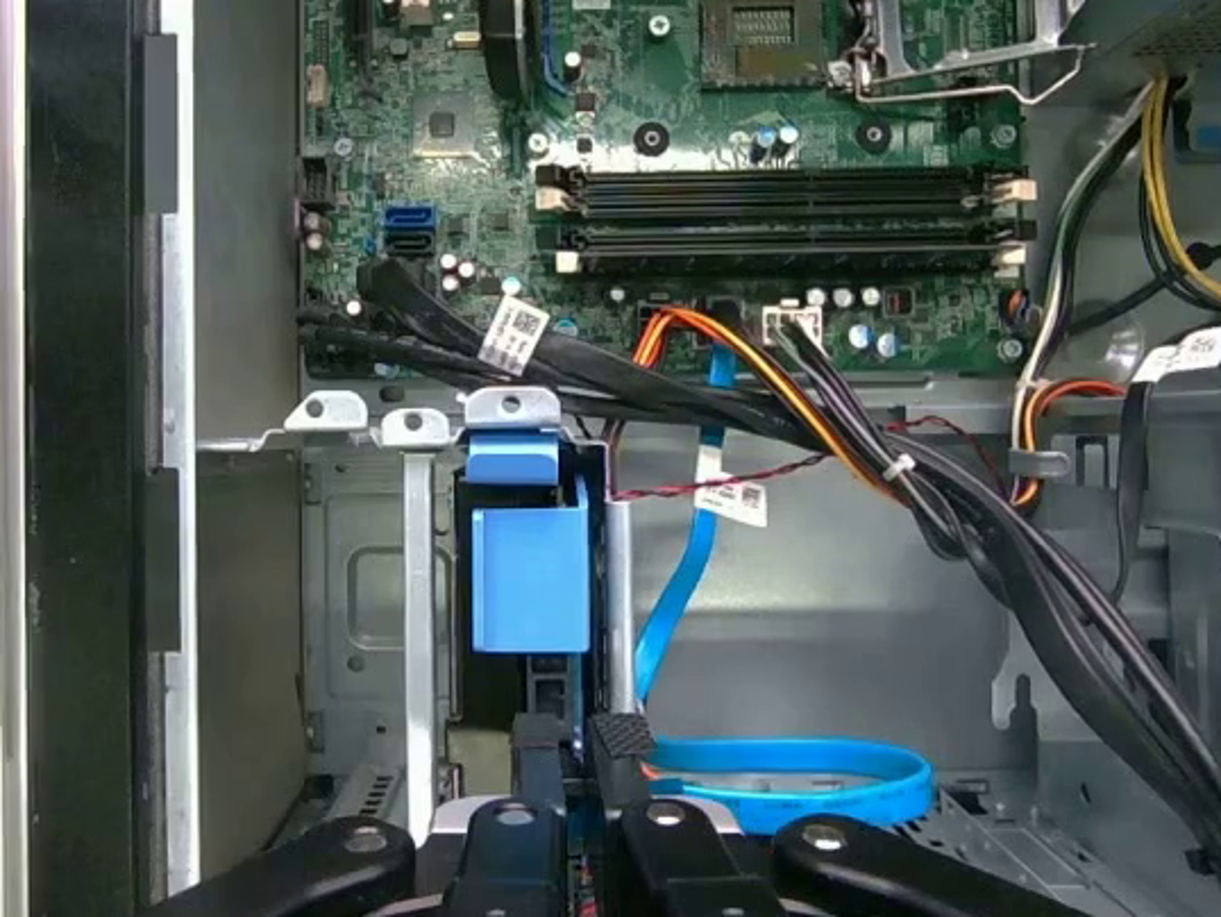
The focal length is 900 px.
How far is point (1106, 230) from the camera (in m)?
0.307
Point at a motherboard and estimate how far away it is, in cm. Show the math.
Position in the image: (584, 105)
Opposite edges: (305, 114), (1020, 114)
Size in pixels = 1020 − 305 = 715 px
Real size ≈ 24.2 cm
Depth = focal length × real size / size in pixels = 900 × 24.2 / 715 = 30.5 cm
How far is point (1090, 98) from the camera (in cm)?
30.4
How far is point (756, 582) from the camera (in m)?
0.318
